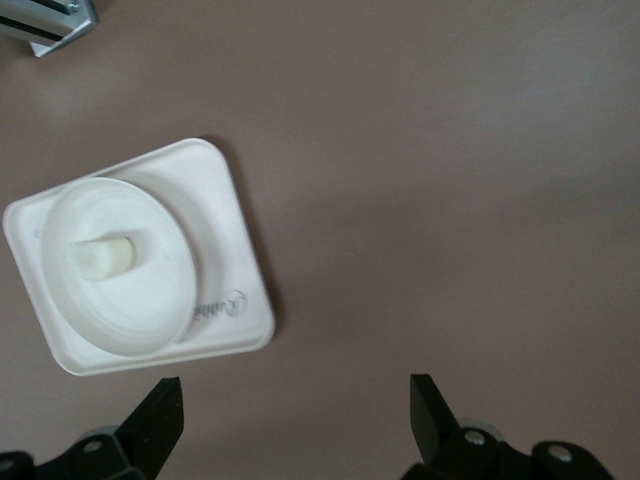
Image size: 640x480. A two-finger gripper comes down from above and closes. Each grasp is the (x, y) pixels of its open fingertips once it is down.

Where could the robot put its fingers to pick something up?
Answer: [[98, 225], [120, 283]]

